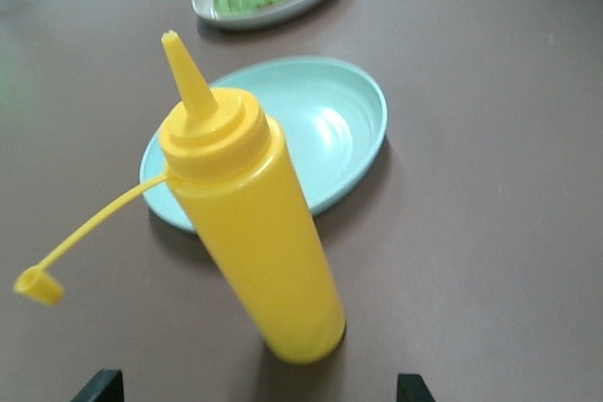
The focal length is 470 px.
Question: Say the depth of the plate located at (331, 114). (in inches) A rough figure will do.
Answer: around 15 inches

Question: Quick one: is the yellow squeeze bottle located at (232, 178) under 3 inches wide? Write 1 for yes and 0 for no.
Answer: 1

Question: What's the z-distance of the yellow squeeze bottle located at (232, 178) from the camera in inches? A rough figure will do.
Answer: around 6 inches

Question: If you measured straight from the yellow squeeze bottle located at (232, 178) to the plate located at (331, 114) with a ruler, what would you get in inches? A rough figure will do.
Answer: around 9 inches

